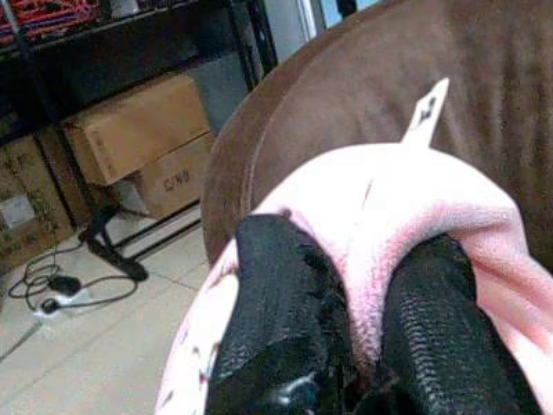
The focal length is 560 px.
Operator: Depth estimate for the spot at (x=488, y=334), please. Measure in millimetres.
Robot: It's roughly 65 mm from the lens.
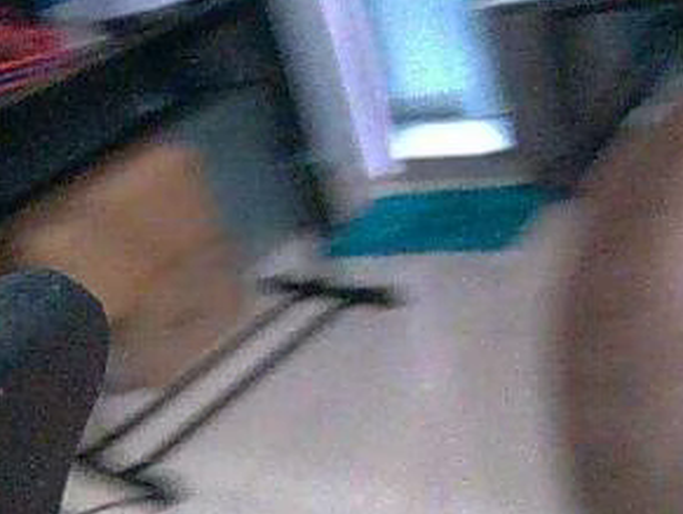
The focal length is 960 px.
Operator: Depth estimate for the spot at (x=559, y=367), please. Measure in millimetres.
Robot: It's roughly 669 mm from the lens.
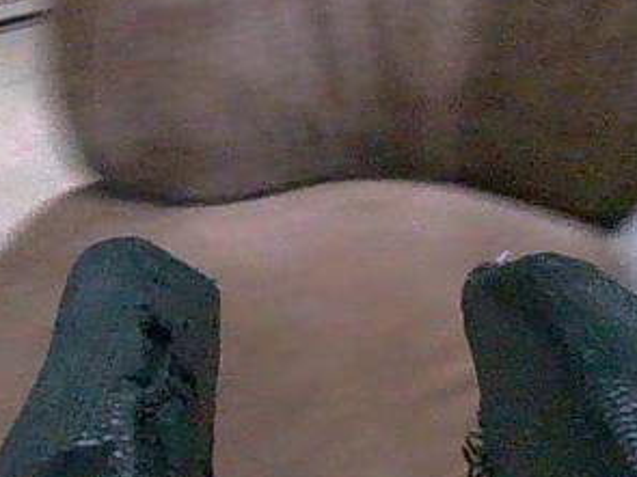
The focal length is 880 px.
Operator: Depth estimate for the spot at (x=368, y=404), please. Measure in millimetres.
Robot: It's roughly 484 mm from the lens.
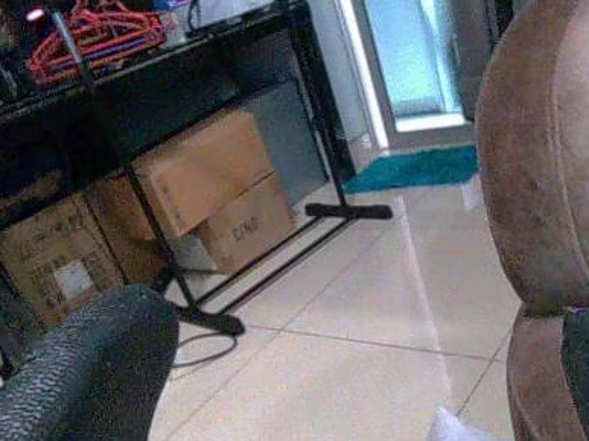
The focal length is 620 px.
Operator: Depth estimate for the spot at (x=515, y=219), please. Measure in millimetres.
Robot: It's roughly 599 mm from the lens.
